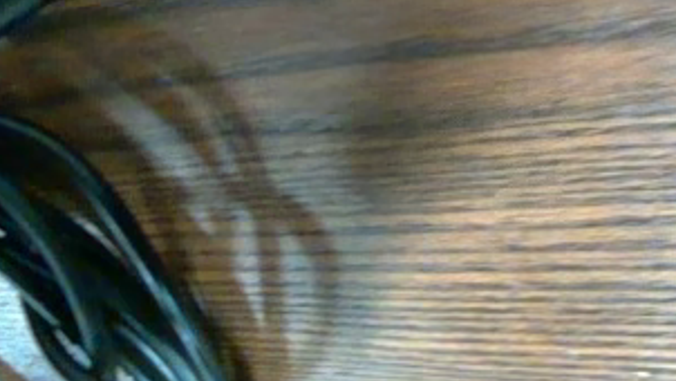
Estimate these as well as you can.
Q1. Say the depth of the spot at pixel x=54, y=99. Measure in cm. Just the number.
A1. 11

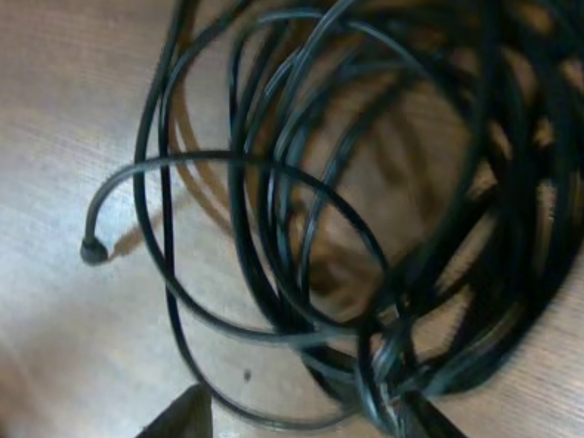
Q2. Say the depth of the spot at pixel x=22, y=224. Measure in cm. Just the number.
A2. 25

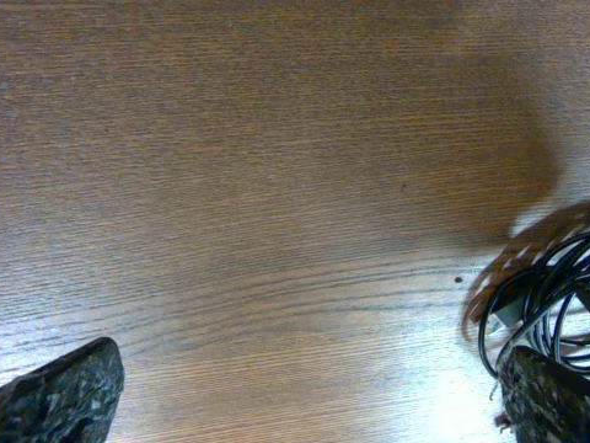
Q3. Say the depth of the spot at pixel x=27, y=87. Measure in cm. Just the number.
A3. 17

